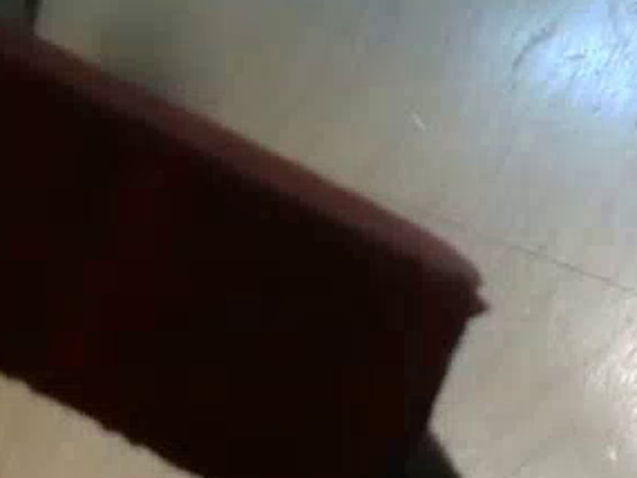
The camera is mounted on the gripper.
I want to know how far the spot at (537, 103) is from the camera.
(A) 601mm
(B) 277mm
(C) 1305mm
B
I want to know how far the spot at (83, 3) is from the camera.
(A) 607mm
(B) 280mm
B
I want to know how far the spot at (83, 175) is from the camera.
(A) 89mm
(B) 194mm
A
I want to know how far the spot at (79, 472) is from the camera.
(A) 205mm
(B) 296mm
B
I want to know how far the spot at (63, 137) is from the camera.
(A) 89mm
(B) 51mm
A
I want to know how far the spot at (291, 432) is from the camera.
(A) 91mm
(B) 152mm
A
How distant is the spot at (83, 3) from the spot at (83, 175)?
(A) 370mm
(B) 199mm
B
